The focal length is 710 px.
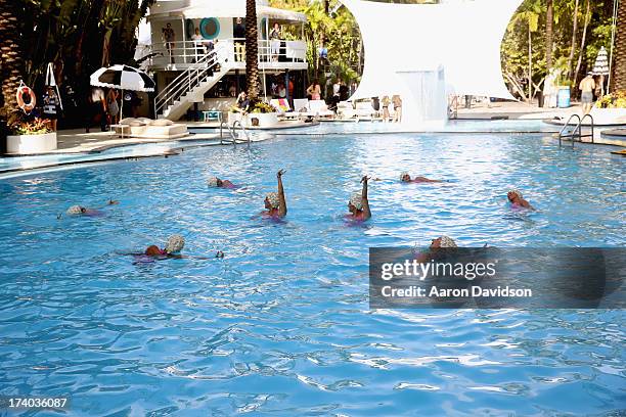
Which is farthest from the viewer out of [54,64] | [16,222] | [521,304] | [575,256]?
[54,64]

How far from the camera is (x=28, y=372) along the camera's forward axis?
5.76 m

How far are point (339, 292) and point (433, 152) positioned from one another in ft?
39.9

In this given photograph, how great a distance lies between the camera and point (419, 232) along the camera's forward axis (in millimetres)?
10398

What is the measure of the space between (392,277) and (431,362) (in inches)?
114

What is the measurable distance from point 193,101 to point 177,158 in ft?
45.2

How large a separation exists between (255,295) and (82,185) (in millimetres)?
8848

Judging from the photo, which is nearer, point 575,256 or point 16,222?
point 575,256

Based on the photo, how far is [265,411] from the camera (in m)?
5.04

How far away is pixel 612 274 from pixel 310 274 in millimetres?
3479

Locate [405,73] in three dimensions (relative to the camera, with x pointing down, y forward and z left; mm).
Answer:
(-5231, 27344, -3573)

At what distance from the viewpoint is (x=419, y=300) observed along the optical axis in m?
7.31

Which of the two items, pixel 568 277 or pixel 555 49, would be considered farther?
pixel 555 49

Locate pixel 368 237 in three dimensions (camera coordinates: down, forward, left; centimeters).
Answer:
(42, 1020, -80)

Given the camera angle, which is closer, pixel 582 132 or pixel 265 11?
pixel 582 132

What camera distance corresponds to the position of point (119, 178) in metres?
16.1

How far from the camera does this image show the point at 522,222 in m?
10.8

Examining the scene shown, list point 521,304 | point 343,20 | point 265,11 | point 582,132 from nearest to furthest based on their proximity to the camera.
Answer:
1. point 521,304
2. point 582,132
3. point 265,11
4. point 343,20

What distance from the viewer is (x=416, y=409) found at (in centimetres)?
503

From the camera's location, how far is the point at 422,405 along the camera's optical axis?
5086 millimetres

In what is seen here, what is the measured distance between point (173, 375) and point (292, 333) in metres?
1.28

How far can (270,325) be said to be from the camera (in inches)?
266

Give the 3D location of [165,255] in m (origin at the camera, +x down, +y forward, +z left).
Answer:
(0.60, 9.19, 1.92)
